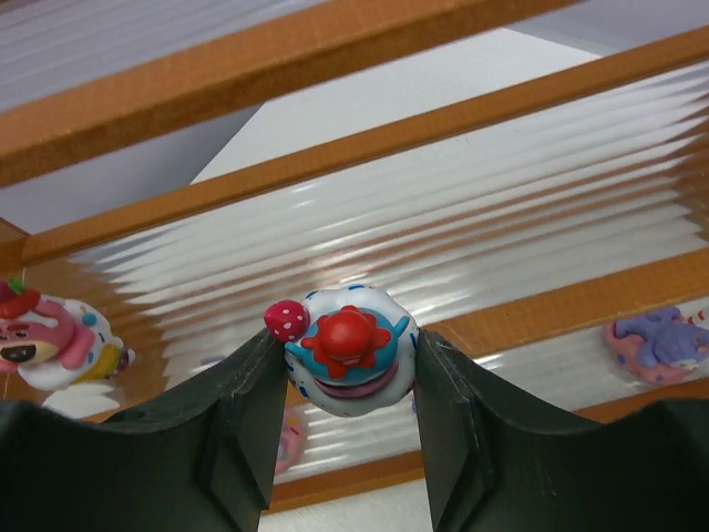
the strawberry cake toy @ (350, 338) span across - 0.040 meters
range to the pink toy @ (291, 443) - 0.319 meters
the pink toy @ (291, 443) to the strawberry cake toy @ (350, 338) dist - 0.245 meters
